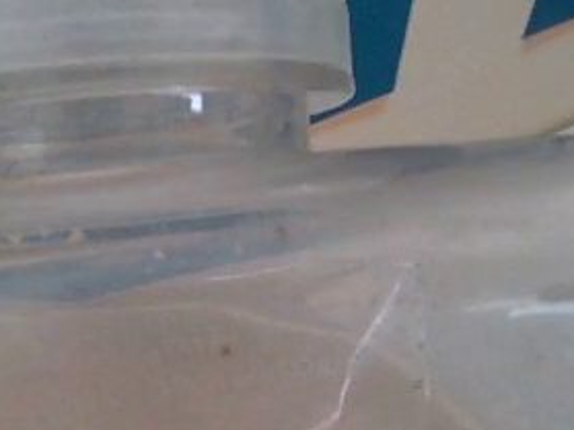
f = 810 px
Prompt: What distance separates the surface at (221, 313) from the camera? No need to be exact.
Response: From where the picture was taken, the surface at (221, 313) is about 4 in away.

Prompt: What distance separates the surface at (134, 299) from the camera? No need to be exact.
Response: From where the picture was taken, the surface at (134, 299) is about 4 in away.

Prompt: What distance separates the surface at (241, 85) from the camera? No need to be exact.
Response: From where the picture was taken, the surface at (241, 85) is about 4 in away.

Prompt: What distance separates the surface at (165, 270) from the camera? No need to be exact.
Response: From where the picture was taken, the surface at (165, 270) is about 4 in away.

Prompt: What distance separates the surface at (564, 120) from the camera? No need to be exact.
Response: From where the picture was taken, the surface at (564, 120) is about 31 in away.

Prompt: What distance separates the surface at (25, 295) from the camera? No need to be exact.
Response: From where the picture was taken, the surface at (25, 295) is about 4 in away.

